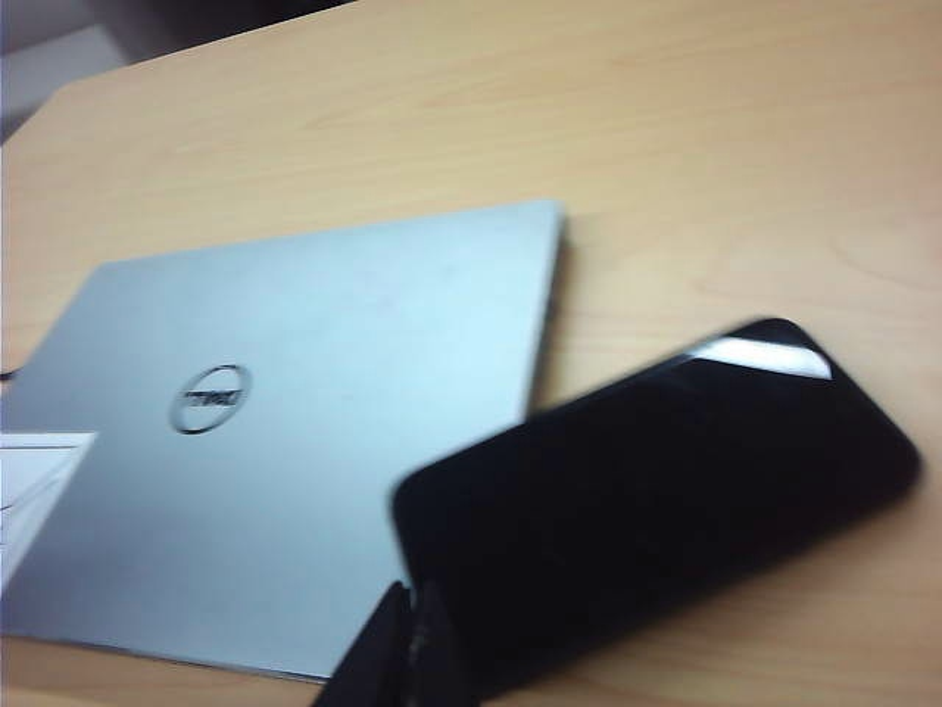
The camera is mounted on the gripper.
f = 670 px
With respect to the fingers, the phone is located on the right.
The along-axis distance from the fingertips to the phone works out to 10 centimeters.
